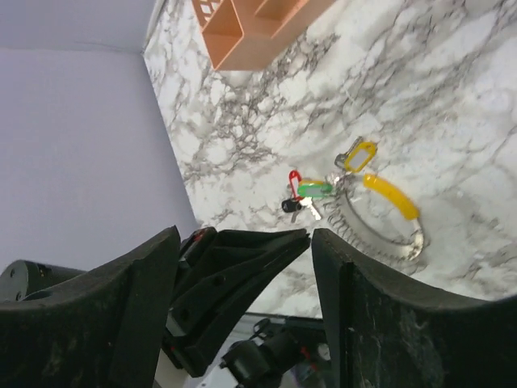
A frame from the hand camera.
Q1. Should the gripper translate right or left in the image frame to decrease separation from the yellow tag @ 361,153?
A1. Right.

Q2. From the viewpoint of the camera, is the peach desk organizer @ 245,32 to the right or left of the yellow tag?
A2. Left.

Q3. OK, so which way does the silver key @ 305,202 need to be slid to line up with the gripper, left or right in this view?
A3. Left.

